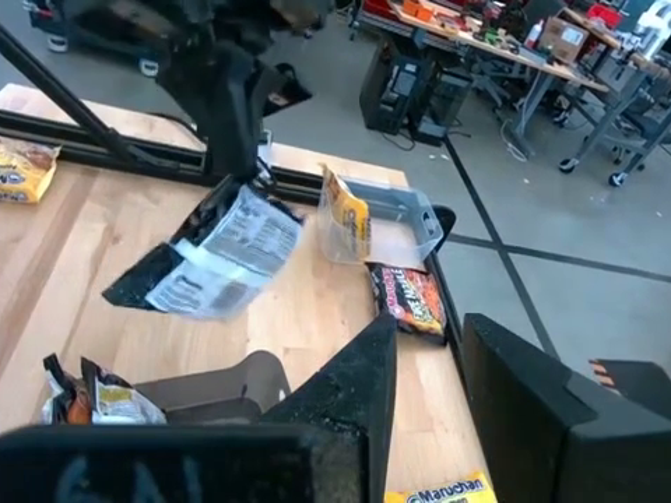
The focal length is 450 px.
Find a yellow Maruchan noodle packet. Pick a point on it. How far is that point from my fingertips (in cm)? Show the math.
Where the fingertips would meet: at (427, 331), depth ≈ 10.9 cm
Yellow Maruchan noodle packet: at (348, 207), depth ≈ 67.9 cm
Forward = object depth - fingertip depth = 67.9 - 10.9 = 57.0 cm
Right of the fingertips ≈ -6.2 cm
Down from the fingertips ≈ -8.9 cm
Distance = sqrt(forward^2 + right^2 + down^2) = sqrt(57.0^2 + (-6.2)^2 + (-8.9)^2) = 58.0 cm
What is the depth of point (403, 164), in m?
2.888
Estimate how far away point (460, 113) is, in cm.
387.7
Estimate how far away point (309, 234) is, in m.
0.764
